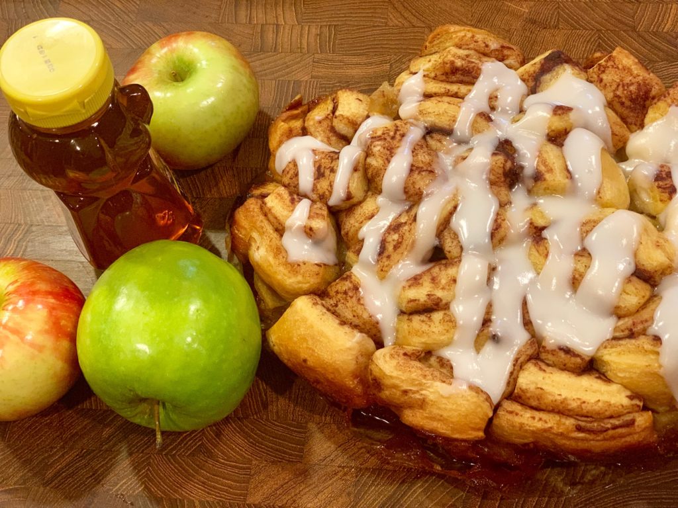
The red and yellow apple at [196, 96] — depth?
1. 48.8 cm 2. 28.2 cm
1
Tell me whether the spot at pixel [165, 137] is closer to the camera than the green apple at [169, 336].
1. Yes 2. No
2
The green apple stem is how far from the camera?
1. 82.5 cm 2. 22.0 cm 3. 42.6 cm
3
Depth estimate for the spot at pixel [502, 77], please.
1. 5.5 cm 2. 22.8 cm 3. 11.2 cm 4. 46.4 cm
4
